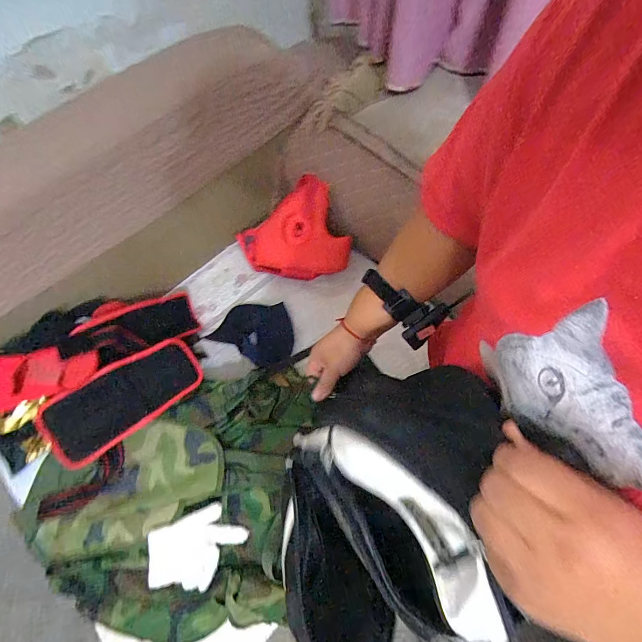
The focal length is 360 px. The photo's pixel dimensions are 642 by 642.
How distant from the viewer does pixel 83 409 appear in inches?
29.41

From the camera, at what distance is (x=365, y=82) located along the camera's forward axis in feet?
3.368

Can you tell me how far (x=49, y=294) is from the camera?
948 mm

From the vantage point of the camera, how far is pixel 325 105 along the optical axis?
1.010 m

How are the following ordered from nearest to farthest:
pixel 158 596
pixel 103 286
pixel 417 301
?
pixel 417 301 < pixel 158 596 < pixel 103 286

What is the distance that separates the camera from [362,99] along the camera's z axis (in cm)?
105.4

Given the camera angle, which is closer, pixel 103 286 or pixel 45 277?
pixel 45 277

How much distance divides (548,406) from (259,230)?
35.23 inches

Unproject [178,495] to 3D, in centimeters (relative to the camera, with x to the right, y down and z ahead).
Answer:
(-29.3, 35.8, 73.2)

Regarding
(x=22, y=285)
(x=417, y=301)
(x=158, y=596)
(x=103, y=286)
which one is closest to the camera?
(x=417, y=301)

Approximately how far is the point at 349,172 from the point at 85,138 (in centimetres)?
75.2

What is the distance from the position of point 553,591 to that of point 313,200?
36.99 inches

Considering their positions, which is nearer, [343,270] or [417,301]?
[417,301]

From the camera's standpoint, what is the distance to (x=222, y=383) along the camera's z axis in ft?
2.648

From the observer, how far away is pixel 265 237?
3.214 ft

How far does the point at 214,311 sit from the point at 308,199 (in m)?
0.413

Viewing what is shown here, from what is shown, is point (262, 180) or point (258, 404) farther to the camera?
point (262, 180)

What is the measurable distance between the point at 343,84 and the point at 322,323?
0.654 m

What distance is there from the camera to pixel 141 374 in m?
0.789

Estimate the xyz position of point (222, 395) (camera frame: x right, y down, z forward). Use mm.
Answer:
(-219, 166, 797)

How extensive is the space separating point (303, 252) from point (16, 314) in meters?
0.767

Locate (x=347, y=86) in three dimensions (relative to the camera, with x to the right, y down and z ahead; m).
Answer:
(0.074, -0.650, 0.991)

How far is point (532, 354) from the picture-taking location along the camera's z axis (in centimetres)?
23.3
